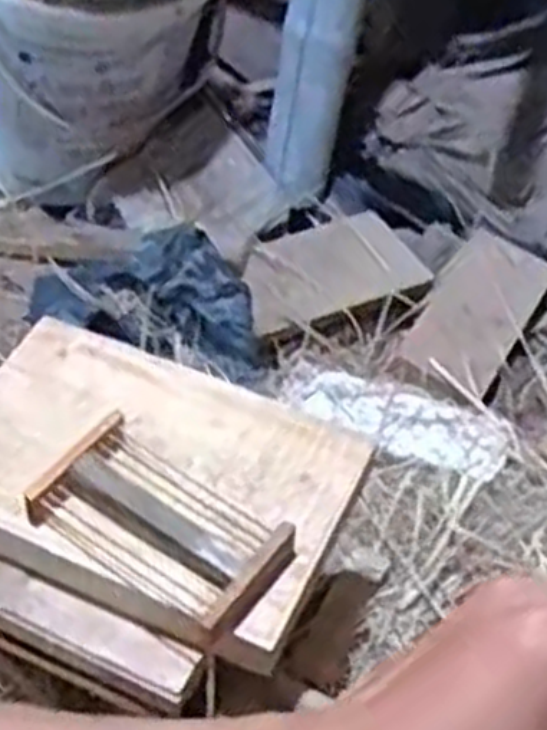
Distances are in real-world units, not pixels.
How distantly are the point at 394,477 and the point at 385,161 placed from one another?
16.79 inches

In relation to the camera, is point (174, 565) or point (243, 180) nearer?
point (174, 565)

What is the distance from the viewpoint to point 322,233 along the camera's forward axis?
1213 mm

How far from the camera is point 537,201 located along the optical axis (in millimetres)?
1257

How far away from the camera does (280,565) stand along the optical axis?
72.5 centimetres

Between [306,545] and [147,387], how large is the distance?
0.183 meters

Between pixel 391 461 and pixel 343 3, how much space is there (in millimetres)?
474

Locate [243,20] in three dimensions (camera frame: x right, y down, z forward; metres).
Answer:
(-0.042, -0.450, 1.498)

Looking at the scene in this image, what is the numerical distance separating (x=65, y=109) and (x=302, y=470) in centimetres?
53.5

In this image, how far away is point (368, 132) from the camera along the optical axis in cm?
130.5

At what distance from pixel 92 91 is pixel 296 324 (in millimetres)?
308

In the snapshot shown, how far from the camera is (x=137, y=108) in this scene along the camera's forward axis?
1135 millimetres

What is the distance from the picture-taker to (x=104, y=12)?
104.1 cm

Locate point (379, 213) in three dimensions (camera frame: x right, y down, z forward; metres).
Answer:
(0.116, -0.166, 1.262)

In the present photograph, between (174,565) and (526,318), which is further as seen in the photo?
(526,318)

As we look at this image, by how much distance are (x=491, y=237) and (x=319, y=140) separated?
0.710 feet

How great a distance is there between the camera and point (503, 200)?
126.6cm

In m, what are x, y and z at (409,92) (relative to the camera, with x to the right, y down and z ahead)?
(0.155, -0.313, 1.335)

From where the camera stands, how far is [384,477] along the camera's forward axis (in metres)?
1.029

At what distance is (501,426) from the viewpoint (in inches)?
42.77
